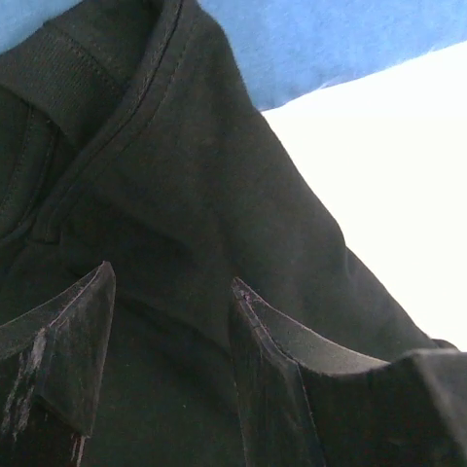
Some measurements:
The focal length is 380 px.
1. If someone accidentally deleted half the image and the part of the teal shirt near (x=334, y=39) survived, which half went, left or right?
left
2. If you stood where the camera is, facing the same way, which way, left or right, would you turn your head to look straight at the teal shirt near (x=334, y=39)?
right
